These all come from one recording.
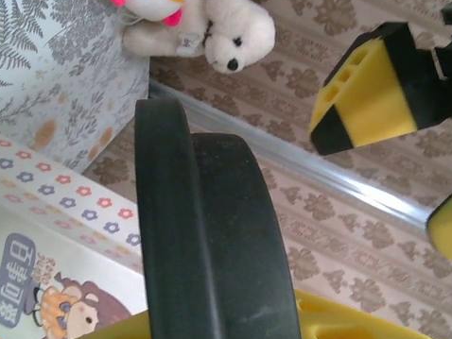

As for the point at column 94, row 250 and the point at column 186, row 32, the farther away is the point at column 186, row 32.
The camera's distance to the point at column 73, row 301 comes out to 28.9 centimeters.
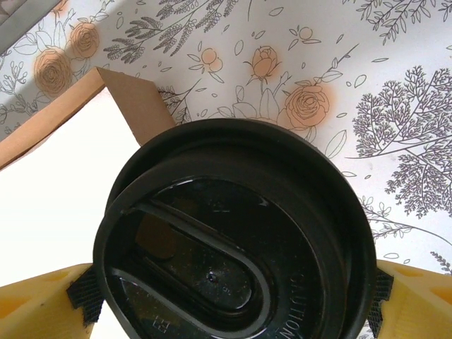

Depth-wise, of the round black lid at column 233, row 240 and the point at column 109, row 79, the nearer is the round black lid at column 233, row 240.
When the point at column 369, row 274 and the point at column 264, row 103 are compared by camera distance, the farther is the point at column 264, row 103.
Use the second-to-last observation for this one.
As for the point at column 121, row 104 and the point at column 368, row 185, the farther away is the point at column 368, row 185.
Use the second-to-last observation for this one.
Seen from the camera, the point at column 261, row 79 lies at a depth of 72.7 centimeters.
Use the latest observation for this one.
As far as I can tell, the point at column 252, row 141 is 7.7 centimeters from the camera.
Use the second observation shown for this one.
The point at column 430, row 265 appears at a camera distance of 17.1 centimeters.
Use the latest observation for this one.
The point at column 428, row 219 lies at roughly 16.7 centimeters from the camera.
